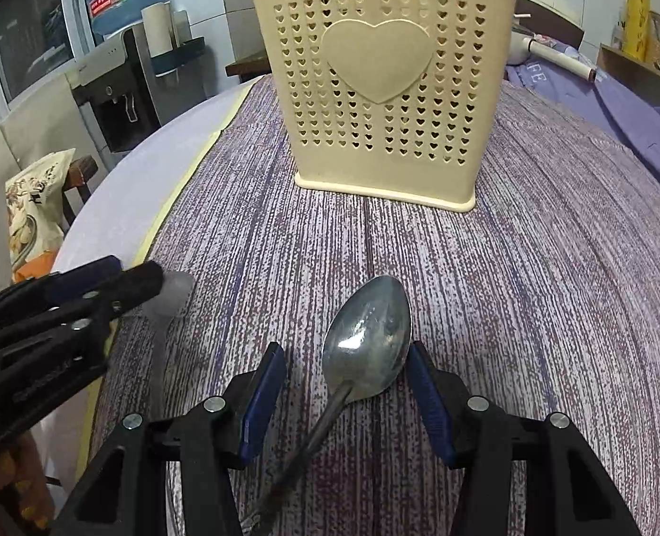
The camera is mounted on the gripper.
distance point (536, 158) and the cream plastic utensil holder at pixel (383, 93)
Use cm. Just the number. 19.4
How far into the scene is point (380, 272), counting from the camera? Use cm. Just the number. 15.6
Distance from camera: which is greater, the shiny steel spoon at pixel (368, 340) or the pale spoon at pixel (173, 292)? pale spoon
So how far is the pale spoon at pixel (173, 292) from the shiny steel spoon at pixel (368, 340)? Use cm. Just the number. 12.5
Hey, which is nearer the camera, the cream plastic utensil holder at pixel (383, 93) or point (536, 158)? cream plastic utensil holder at pixel (383, 93)
